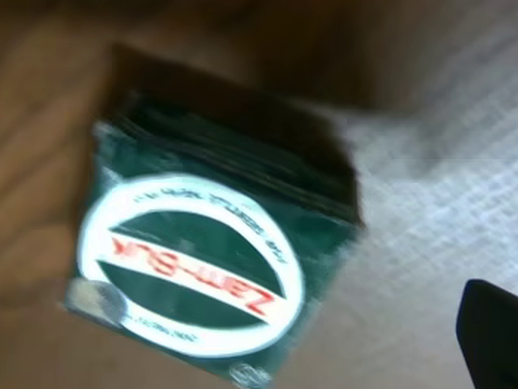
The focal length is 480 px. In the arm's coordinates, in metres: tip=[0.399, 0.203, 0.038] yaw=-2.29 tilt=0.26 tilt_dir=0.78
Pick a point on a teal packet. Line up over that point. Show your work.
Teal packet: pixel (221, 224)
Where the gripper would land: (226, 269)
Error right in the picture ~ -0.001 m
Error up in the picture ~ 0.014 m
Picture right, in the arm's axes = (cos(yaw), sin(yaw)) = (cos(-2.29), sin(-2.29)) = (-0.659, -0.752)
Picture up, in the arm's axes = (-sin(yaw), cos(yaw)) = (0.752, -0.659)
Move = error right * picture right + error up * picture up = -0.001 * (-0.659, -0.752) + 0.014 * (0.752, -0.659) = (0.011, -0.008) m
Goal = tip + move = (0.399, 0.203) + (0.011, -0.008) = (0.410, 0.195) m
Distance to move = sqrt(0.011**2 + (-0.008)**2) = 0.014 m
Lined up before the move (within 0.02 m)? 0.014 < 0.02, so yes
